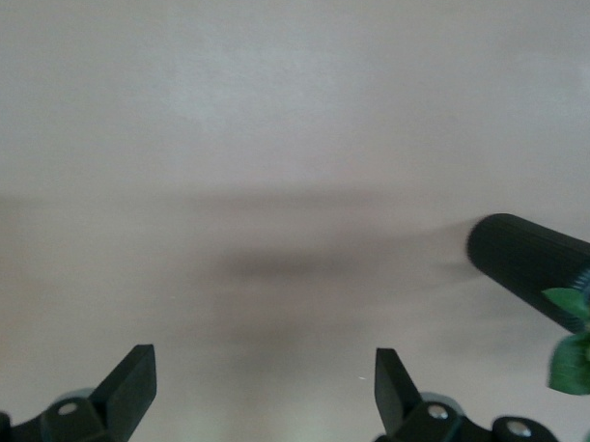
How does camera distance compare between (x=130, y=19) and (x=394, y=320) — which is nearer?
(x=130, y=19)

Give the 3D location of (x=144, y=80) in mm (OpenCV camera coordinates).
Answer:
(-190, -177, 467)

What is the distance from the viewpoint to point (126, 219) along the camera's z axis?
0.508 m

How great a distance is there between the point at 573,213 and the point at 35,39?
2.541 ft

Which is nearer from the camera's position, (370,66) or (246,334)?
(370,66)

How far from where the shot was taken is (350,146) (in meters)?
0.509

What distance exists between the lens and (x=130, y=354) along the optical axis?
5.77 inches

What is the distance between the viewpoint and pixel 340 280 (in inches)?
21.88

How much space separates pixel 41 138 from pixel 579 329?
65.3 centimetres

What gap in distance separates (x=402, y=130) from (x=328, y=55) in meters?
0.140

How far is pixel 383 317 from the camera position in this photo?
0.577 meters

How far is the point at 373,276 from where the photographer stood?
55.9 centimetres

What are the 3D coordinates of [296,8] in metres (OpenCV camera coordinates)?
(0.002, -0.265, 0.460)

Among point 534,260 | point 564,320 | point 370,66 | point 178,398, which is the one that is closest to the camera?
point 564,320

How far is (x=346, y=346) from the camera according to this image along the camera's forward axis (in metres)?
0.584

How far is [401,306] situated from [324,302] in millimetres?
119

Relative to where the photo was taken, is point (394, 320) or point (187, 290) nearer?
point (187, 290)

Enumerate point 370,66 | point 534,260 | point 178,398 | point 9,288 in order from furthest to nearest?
point 178,398 > point 9,288 > point 370,66 > point 534,260

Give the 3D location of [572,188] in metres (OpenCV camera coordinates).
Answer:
(0.412, -0.048, 0.553)

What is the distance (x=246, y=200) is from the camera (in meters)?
0.515

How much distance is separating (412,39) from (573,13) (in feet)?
0.717

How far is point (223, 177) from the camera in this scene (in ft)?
1.655

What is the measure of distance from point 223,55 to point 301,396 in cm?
51.8
